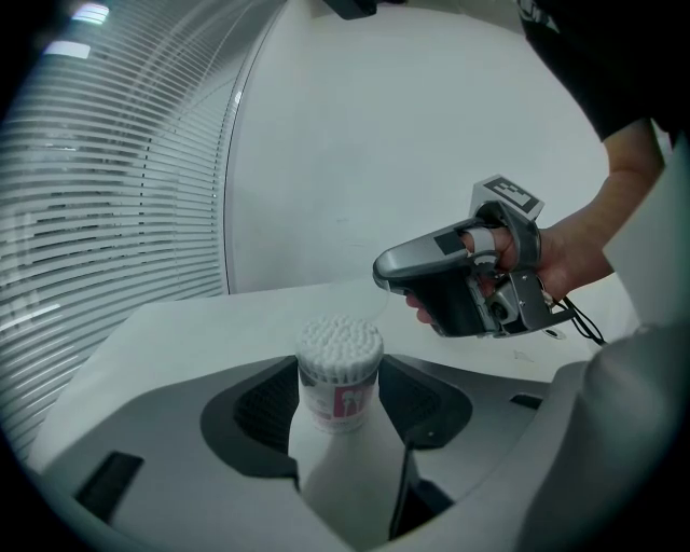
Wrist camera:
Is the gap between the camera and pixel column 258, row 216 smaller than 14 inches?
No.
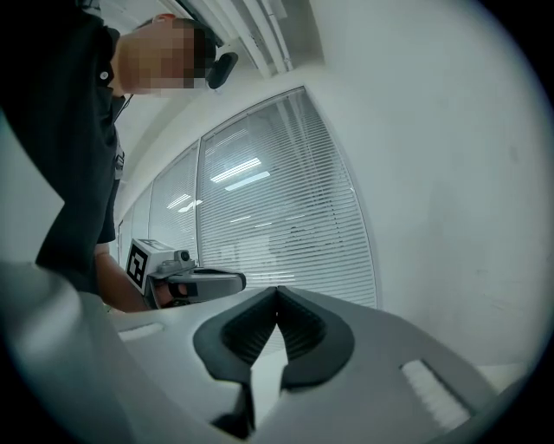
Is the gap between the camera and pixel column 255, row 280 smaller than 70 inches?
Yes.
